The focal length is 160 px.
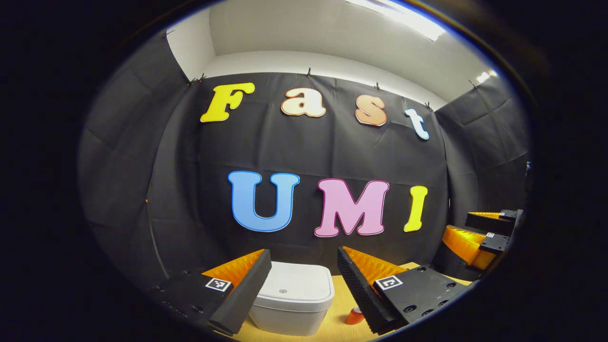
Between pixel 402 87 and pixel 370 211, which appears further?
pixel 402 87

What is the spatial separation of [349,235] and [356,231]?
1.55 inches

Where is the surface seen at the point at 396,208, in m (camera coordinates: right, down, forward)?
(0.477, 0.187, 0.657)

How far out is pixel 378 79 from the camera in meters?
0.819

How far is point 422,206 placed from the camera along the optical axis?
0.659 m

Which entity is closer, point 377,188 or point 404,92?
point 377,188

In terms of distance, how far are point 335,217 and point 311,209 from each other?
119 mm

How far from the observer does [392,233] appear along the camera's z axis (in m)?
0.648

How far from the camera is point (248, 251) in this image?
635 mm

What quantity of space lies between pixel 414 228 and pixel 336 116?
0.833 metres

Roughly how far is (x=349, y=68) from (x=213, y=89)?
980mm

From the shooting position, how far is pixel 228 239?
637mm

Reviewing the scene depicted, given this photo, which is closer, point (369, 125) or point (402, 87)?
point (369, 125)

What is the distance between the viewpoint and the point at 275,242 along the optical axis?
0.641m

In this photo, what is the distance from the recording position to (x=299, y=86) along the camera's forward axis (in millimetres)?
715

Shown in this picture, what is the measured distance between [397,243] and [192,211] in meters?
1.132

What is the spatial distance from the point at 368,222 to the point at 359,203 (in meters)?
0.120

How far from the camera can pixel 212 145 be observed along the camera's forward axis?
0.663 m

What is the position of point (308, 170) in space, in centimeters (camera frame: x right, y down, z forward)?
(2.5, -2.9, 66.8)

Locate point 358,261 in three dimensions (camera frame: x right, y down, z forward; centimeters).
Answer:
(4.5, 8.0, 10.0)

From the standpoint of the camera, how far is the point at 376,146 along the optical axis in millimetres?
682
